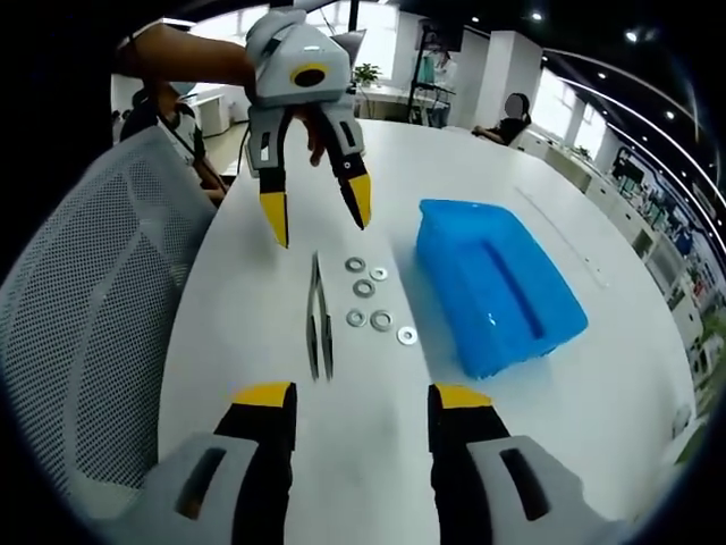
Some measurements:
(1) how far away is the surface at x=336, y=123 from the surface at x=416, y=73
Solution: 196 centimeters.
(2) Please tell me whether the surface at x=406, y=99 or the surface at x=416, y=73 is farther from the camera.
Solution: The surface at x=406, y=99.
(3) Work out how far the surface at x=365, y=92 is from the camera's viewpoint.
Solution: 186 centimeters.
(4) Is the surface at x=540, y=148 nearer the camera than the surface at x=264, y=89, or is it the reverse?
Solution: The surface at x=264, y=89.
